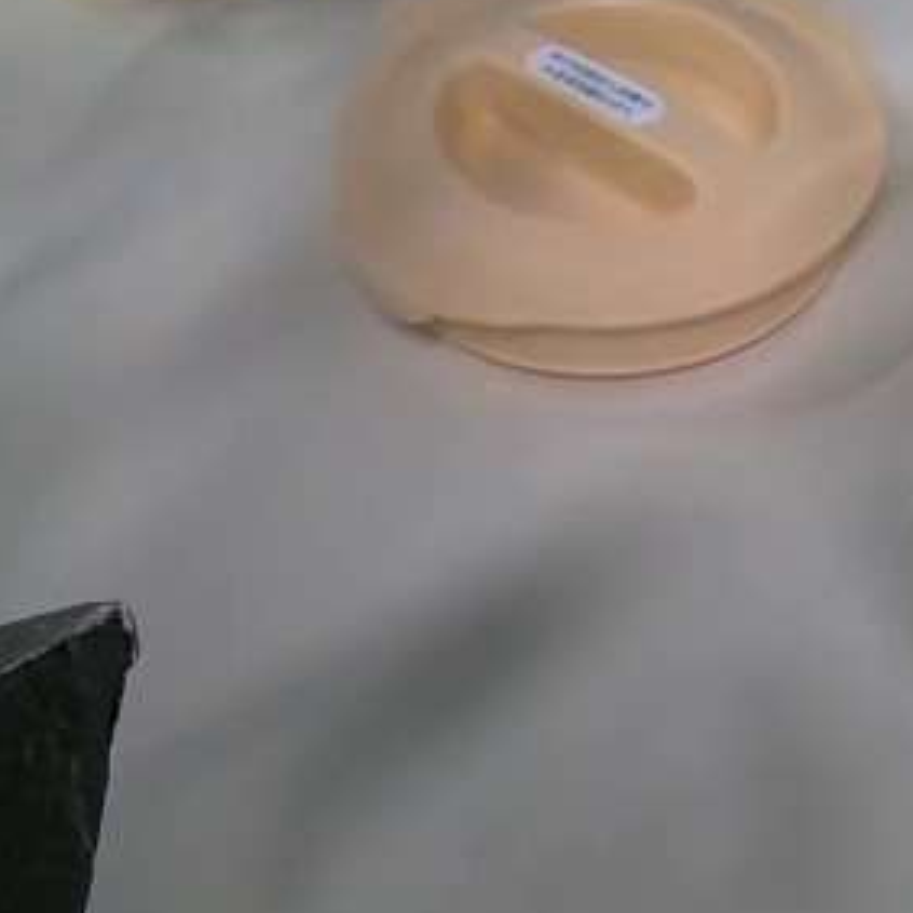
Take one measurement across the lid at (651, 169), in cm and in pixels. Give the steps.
True span ≈ 12.4 cm
Edge pixels: (341, 169), (882, 169)
Apparent span = 882 - 341 = 541 px
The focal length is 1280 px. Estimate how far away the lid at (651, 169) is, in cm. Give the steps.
Depth = focal length · true span / apparent span = 1280 · 12.4 / 541 = 29.3 cm
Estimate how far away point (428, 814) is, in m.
0.226
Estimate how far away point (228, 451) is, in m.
0.276
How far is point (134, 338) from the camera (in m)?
0.297
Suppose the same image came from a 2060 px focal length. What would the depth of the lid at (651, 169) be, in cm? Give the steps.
Depth = focal length · true span / apparent span = 2060 · 12.4 / 541 = 47.2 cm
